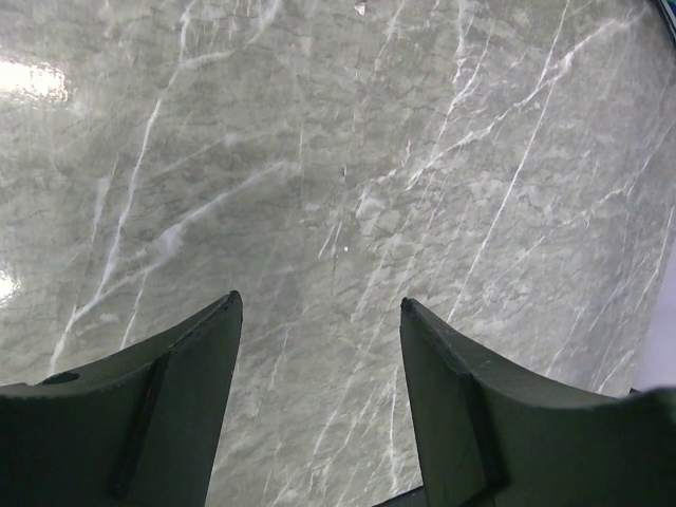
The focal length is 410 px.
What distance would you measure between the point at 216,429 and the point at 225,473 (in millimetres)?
212

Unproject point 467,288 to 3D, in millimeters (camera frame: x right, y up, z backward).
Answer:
(122, -30, -385)

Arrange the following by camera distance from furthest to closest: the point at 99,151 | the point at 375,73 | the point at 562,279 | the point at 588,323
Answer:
the point at 588,323, the point at 562,279, the point at 375,73, the point at 99,151

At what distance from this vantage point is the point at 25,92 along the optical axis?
7.38 inches

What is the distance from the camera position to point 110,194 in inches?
8.48

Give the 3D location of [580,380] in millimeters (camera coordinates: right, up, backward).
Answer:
(334, -171, -561)

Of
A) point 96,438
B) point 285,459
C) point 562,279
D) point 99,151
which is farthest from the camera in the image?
point 562,279

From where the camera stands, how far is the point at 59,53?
0.19 metres

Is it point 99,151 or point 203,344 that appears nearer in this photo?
point 203,344

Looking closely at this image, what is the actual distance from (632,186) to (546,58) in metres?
0.24

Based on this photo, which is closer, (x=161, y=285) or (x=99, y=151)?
(x=99, y=151)

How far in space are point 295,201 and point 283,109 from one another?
57 mm

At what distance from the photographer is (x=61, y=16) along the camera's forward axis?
18.8cm

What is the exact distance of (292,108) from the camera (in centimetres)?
25.5

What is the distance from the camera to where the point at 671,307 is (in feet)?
2.07

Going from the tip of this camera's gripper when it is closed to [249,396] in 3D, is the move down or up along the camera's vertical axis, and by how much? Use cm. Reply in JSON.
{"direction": "down", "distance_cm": 8.1}

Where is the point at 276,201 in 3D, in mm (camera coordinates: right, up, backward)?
(-39, 35, -265)

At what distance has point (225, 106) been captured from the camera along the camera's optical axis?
0.23m

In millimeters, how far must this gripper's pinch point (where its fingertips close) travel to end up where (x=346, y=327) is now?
177

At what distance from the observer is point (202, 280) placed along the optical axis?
25.2 centimetres

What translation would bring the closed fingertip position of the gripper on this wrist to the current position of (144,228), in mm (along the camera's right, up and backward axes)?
(-101, 33, -79)

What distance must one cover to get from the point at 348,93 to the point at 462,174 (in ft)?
0.42

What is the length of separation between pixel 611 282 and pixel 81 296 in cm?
58.9

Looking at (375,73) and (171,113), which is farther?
(375,73)

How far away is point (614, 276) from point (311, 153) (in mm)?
475

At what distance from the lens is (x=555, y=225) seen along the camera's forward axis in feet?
1.43

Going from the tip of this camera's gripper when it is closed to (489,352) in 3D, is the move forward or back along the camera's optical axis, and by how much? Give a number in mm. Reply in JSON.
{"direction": "back", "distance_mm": 54}
